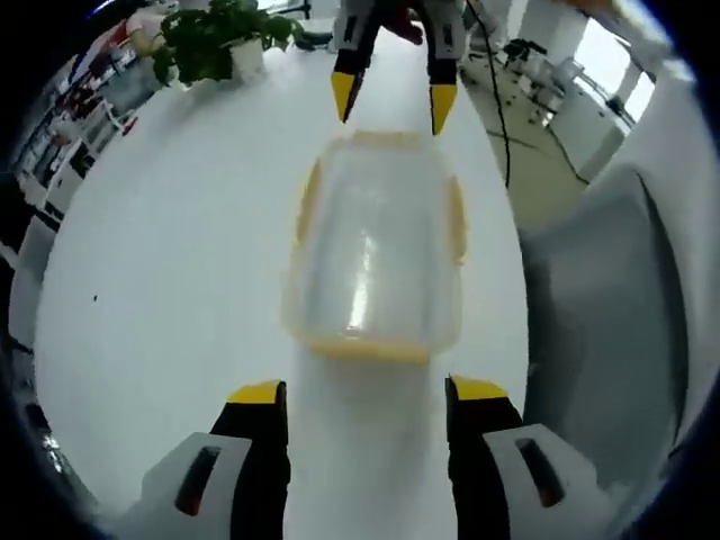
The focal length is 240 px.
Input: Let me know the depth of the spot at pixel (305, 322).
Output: 20.3 centimeters.
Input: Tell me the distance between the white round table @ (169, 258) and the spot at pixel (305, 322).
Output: 19.9 centimeters.
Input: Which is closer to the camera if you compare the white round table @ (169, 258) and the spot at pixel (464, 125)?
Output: The white round table @ (169, 258).
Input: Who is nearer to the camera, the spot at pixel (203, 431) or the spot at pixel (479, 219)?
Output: The spot at pixel (203, 431).
